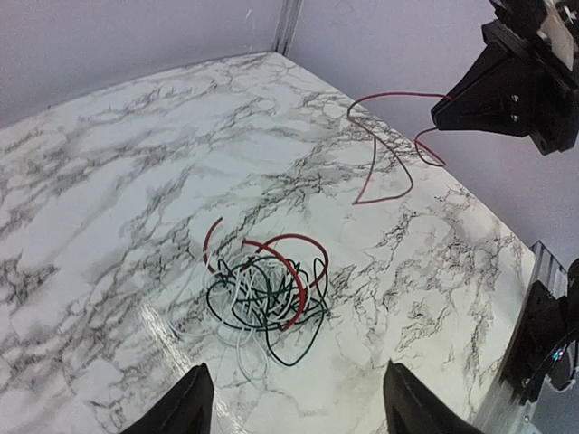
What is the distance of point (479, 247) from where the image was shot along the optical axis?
1.272 ft

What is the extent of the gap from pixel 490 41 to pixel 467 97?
0.058 m

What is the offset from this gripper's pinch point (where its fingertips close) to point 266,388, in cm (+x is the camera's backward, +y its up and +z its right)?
(-13.1, -8.2, -2.5)

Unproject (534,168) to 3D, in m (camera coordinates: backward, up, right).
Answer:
(-0.407, 0.093, 0.409)

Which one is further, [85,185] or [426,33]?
[426,33]

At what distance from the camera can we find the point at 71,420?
162mm

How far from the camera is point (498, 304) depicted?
0.332 m

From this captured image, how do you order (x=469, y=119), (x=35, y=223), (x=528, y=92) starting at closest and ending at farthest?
(x=528, y=92), (x=469, y=119), (x=35, y=223)

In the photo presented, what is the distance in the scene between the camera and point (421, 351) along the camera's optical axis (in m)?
0.272

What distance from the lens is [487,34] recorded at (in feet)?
0.557

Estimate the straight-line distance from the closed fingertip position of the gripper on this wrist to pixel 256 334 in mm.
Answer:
168

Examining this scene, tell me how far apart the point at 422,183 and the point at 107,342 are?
457 millimetres

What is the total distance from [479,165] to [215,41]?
580mm

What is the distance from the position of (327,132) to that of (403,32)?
0.264m

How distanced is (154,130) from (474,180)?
54.3 centimetres

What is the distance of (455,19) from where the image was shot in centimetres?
39.0

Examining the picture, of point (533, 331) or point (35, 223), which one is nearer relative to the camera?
point (35, 223)

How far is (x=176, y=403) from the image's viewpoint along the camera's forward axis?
67mm

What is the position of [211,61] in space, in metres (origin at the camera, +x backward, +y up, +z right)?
(-0.548, 0.328, -0.171)

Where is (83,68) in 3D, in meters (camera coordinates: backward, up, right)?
(-0.393, 0.267, -0.365)

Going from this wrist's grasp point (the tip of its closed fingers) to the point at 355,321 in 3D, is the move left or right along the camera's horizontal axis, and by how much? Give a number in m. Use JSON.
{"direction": "right", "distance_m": 0.057}

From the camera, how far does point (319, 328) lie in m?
0.267

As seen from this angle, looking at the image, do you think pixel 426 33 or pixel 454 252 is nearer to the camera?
pixel 454 252

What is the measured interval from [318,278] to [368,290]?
5.8cm

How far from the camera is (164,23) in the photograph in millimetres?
445

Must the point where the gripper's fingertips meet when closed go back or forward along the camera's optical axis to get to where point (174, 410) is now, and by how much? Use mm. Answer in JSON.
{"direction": "back", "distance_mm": 29}

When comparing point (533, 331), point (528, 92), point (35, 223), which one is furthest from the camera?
point (533, 331)
